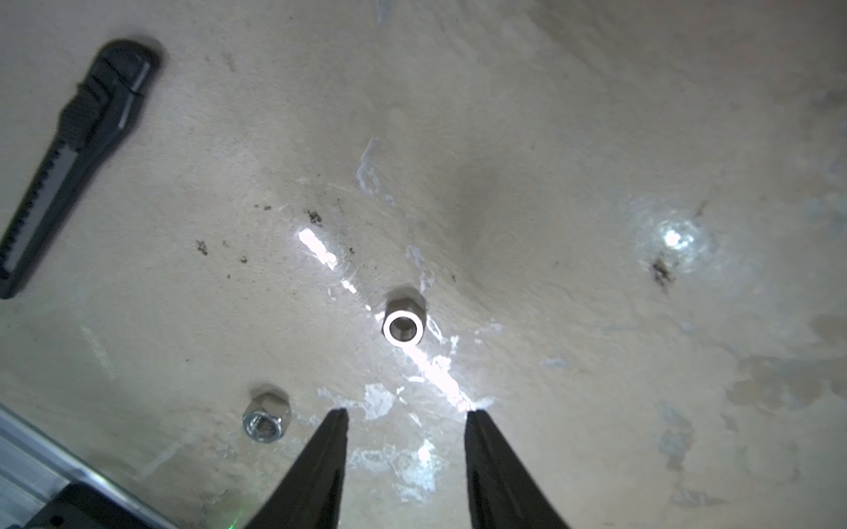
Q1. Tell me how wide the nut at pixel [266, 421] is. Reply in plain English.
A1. The width of the nut at pixel [266, 421] is 1.9 centimetres.

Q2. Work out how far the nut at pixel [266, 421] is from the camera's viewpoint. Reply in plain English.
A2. The nut at pixel [266, 421] is at a depth of 13.7 centimetres.

